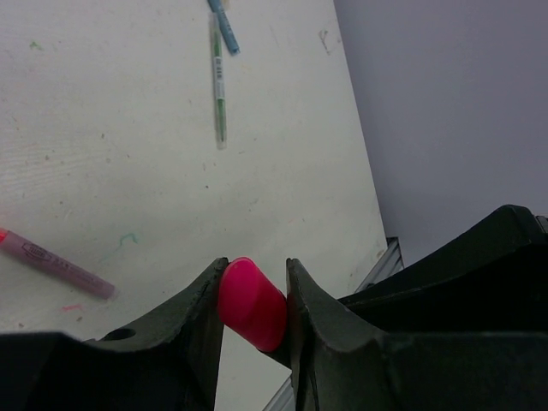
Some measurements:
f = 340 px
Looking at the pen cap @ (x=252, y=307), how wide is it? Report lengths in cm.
~2.2 cm.

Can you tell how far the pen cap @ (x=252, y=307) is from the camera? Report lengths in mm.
~119 mm.

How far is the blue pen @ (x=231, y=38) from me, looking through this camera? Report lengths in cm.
~37.9 cm.

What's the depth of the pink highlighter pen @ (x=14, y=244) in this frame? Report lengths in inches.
~7.7 in.

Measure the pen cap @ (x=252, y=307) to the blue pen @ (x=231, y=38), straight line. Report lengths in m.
~0.349 m.

